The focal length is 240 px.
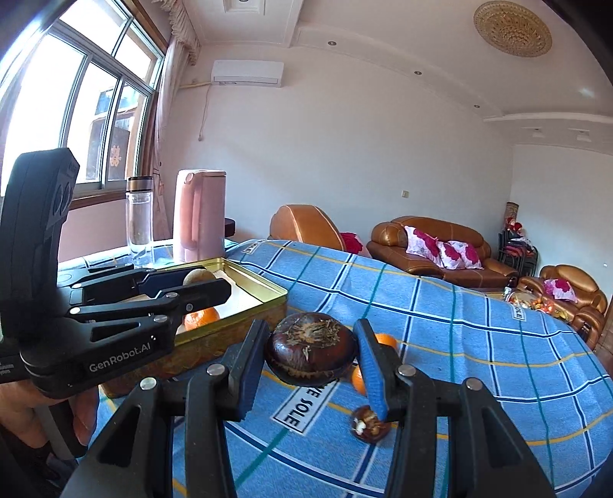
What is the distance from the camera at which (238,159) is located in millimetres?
2313

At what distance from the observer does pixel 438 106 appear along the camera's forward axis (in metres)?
2.426

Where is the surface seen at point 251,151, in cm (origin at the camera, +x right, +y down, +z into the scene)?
(-63.0, -122.5, 230.9)

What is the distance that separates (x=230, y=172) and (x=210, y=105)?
2.826ft

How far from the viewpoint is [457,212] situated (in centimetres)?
294.6

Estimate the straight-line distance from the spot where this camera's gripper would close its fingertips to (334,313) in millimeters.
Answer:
270

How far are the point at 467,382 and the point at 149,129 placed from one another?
2611mm

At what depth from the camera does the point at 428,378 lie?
0.070 metres

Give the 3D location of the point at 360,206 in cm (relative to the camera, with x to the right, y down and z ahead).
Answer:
(61.0, -68.2, 271.0)

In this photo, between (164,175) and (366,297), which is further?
(164,175)

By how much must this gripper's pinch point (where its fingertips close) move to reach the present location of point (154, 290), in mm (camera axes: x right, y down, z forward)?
(-113, -17, 13)

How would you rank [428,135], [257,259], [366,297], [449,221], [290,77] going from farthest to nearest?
[449,221], [428,135], [290,77], [257,259], [366,297]

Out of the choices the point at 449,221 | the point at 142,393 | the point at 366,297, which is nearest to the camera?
the point at 142,393

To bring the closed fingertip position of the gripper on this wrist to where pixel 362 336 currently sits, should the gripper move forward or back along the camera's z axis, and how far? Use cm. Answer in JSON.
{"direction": "back", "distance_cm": 2.6}

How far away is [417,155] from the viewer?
2625 mm

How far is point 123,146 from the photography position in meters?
1.498

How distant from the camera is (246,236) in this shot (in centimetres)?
260.1

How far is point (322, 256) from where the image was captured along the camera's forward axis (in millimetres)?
517

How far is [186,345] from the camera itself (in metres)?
0.213

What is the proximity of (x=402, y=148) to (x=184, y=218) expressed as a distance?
9.601ft

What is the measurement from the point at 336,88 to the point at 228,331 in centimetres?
292.0

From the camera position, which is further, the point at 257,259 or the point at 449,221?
the point at 449,221

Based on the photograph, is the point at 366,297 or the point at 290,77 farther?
the point at 290,77

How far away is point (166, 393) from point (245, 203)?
8.555 ft

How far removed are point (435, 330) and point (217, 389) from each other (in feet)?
1.231

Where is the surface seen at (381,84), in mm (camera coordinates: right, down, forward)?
(910, -2278, 2237)

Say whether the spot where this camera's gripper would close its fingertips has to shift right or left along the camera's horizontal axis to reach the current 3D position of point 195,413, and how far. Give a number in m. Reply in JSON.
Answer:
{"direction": "left", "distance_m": 0.035}
